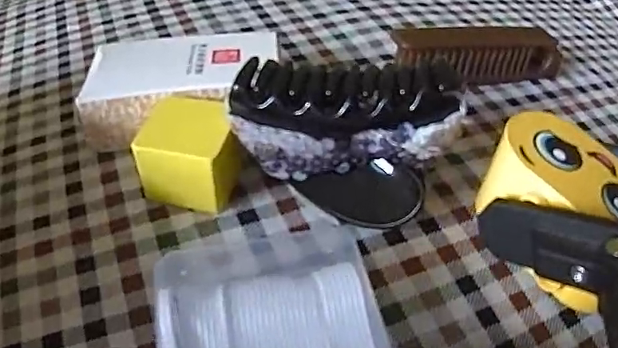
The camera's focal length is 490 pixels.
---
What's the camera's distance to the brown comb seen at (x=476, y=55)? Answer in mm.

About 191 millimeters from the camera.

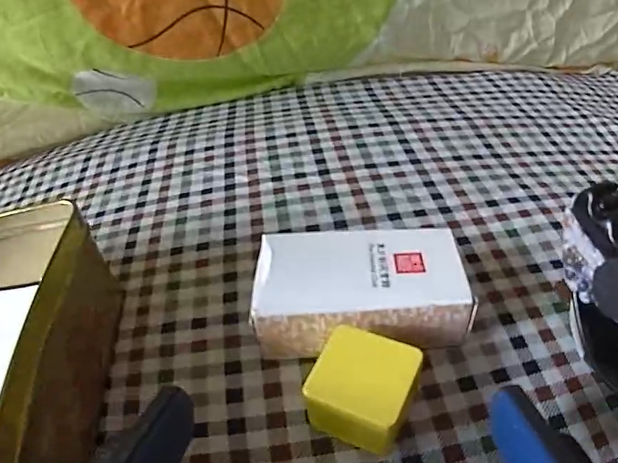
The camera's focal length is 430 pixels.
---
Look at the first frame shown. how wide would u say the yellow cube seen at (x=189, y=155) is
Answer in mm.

roughly 36 millimeters

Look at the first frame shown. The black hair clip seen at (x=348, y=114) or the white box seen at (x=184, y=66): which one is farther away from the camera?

The white box is the farther one.

